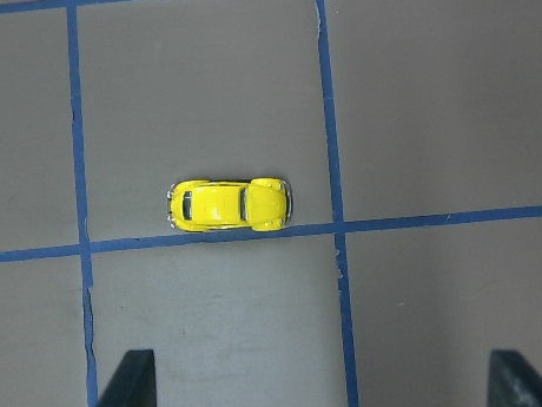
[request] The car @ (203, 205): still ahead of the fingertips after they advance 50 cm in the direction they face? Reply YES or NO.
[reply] NO
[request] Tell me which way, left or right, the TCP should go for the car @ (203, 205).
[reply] left
